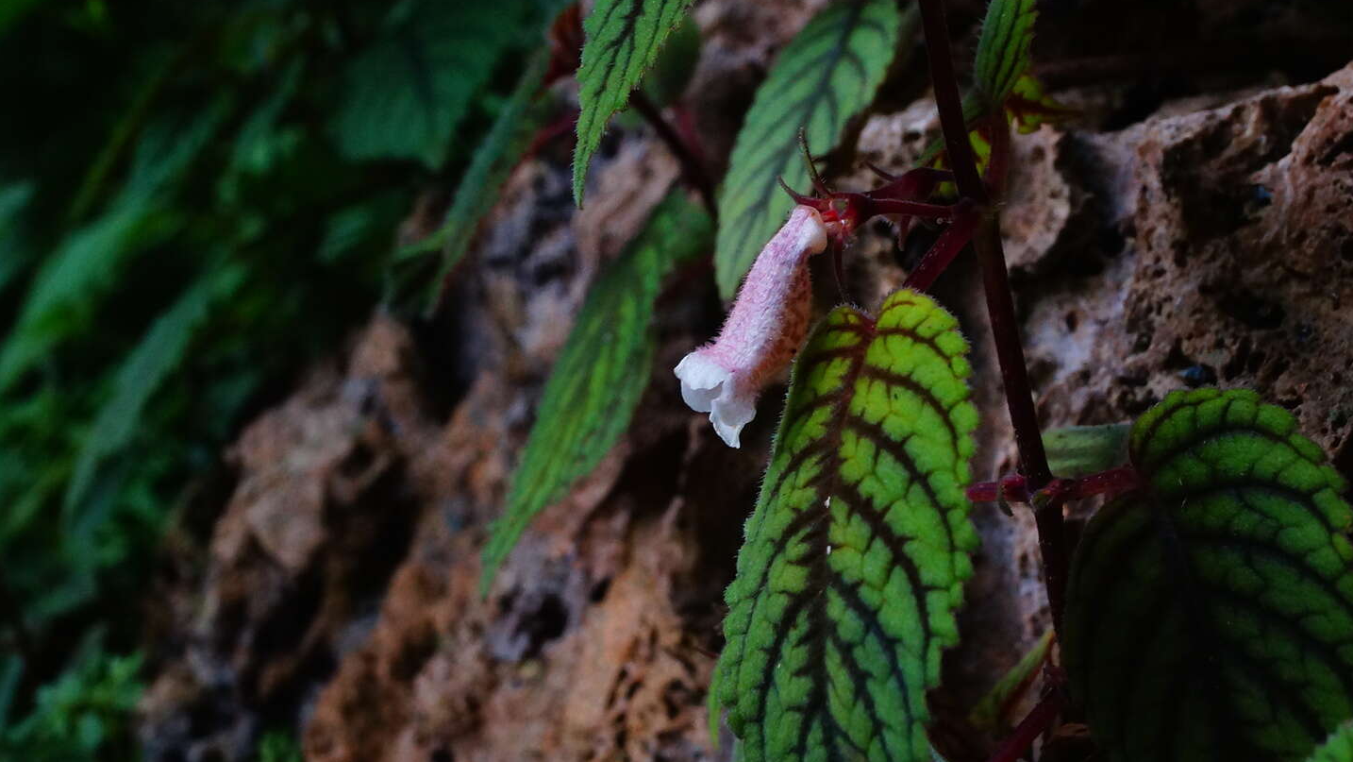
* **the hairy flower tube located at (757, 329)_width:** 0.011 metres
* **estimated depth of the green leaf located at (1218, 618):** 0.225 metres
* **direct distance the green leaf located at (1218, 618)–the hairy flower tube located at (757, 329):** 0.071 metres
